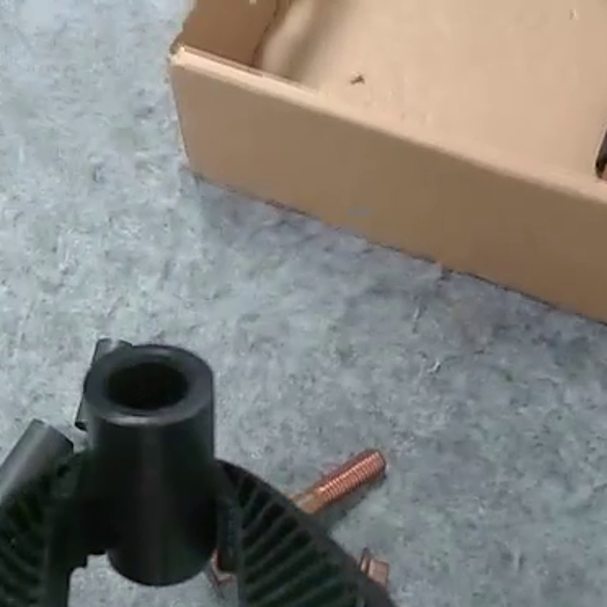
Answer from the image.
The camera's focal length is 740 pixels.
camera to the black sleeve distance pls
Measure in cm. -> 11.2cm
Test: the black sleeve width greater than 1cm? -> Yes
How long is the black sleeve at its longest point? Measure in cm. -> 4.2cm
